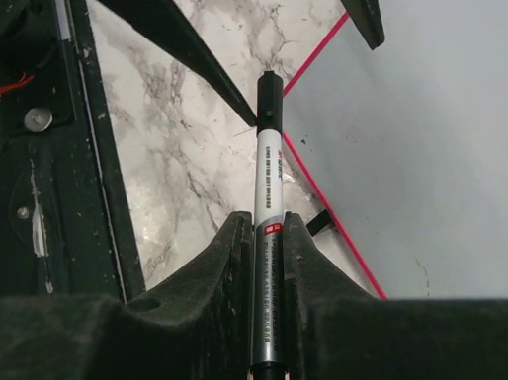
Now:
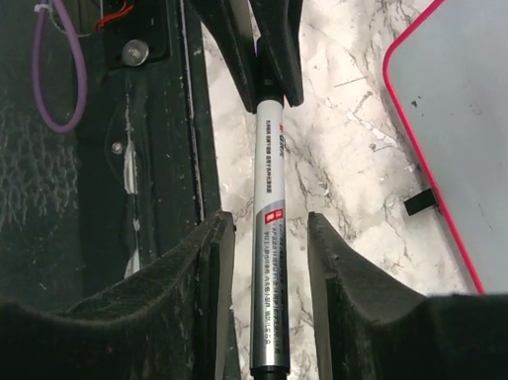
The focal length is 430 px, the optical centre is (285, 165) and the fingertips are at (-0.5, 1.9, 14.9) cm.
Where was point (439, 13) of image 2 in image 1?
[313, 68]
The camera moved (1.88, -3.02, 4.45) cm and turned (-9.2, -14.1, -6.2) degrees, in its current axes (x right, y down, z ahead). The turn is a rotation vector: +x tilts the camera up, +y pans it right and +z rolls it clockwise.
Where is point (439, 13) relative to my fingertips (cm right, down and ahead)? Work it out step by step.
In image 1: (313, 68)
Lens distortion: small
With the camera's turn undone = (313, 68) rotated by (9.2, 14.1, 6.2) degrees = (444, -5)
Parallax in y = -5 - 13 = -18 px
Pixels from centre = -5 - 165 = -170 px
Depth = (focal length * move down - pixels from centre * move ahead) / parallax = (430 * (-3.02) - (-170) * 4.45) / (-18) = (-1298.6 - (-756.5)) / (-18) = -542.1 / (-18) = 30.1 cm
Right of the camera = (x - centre x) * depth / focal length = (439 - 285) * 30.1 / 430 = 10.8 cm
Down from the camera = (y - centre y) * depth / focal length = (13 - 165) * 30.1 / 430 = -10.6 cm
Offset = (right, down, depth) - fingertips = (10.8, -10.6, 30.1) - (-0.5, 1.9, 14.9) = (11.3, -12.5, 15.2) cm
Between the fingers? no
